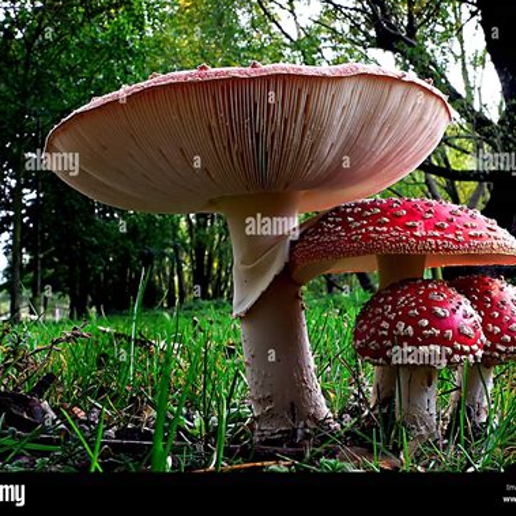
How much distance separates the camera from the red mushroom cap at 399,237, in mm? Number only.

338

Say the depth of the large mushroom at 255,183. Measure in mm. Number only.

380

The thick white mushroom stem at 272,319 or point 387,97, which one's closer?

point 387,97

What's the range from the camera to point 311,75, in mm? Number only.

315

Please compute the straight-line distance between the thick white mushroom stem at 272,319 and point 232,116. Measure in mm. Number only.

106

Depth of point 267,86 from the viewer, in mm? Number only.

323

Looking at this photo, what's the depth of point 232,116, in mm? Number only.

336

